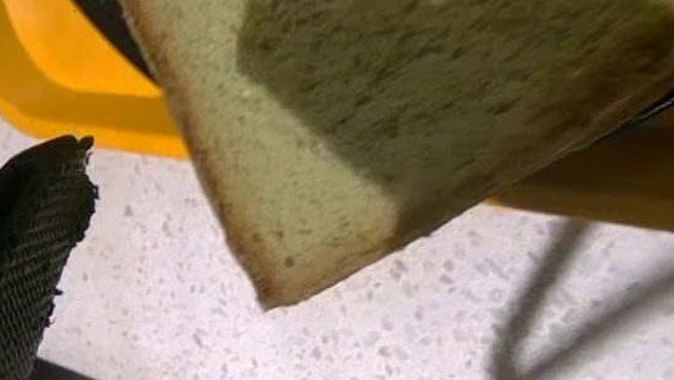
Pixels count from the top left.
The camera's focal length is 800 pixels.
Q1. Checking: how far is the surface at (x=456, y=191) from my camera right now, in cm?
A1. roughly 12.6 cm

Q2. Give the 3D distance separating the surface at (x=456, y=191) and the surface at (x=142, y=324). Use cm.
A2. roughly 18.3 cm

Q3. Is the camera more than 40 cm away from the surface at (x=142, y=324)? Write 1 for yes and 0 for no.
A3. 0

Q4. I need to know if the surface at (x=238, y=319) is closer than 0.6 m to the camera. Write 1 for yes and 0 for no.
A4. 1

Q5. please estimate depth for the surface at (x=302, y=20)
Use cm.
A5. roughly 13.5 cm

